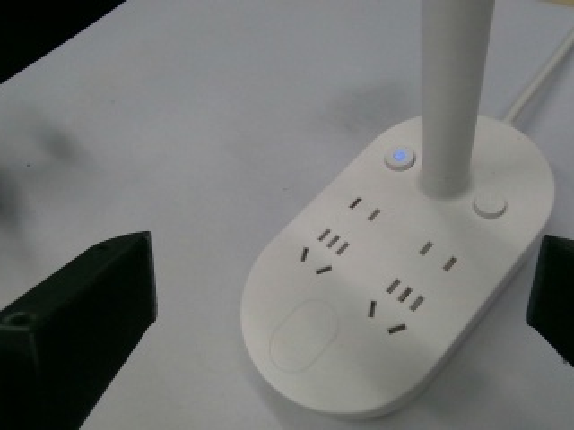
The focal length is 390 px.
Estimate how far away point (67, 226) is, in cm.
30.0
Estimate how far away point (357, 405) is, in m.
0.154
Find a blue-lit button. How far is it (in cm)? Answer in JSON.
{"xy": [402, 158], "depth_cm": 20.9}
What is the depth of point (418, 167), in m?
0.206
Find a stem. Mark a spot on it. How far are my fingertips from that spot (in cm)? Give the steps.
Where the fingertips would meet: pixel (331, 237), depth: about 11.2 cm
Stem: pixel (456, 88), depth: about 13.8 cm
Ahead = object depth - fingertip depth = 13.8 - 11.2 = 2.6 cm
Right of the fingertips: about 4.6 cm
Down from the fingertips: about -5.1 cm
Straight-line distance = sqrt(ahead^2 + right^2 + down^2) = sqrt(2.6^2 + 4.6^2 + (-5.1)^2) = 7.3 cm
